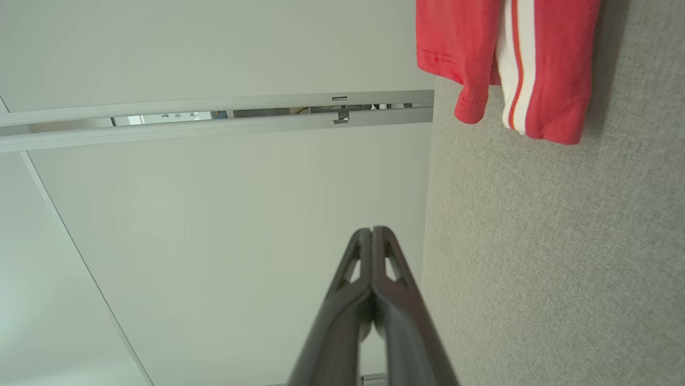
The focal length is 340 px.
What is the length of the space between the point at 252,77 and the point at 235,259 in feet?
1.304

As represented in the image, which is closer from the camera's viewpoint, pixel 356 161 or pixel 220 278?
pixel 356 161

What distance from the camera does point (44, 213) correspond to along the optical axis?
71.9 cm

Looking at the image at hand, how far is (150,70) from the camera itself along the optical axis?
24.11 inches

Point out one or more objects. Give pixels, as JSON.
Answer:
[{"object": "garment", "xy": [508, 37]}]

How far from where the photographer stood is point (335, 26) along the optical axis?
605 mm

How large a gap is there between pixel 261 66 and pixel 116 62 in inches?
9.59

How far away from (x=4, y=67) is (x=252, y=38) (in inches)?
17.09

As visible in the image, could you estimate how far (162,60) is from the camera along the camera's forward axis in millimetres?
607

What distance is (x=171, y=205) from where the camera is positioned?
720 mm

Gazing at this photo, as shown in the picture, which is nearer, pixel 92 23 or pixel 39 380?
pixel 92 23

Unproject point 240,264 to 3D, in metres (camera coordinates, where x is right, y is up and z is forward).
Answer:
(-0.232, -0.163, 0.792)

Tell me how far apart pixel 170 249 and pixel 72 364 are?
499 millimetres

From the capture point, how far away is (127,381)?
0.944m

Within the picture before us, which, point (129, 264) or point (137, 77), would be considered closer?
point (137, 77)

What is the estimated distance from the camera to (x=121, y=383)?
0.947 meters

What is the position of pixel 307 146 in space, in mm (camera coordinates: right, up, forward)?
(-67, 91, 684)

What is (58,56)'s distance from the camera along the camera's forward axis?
595 millimetres
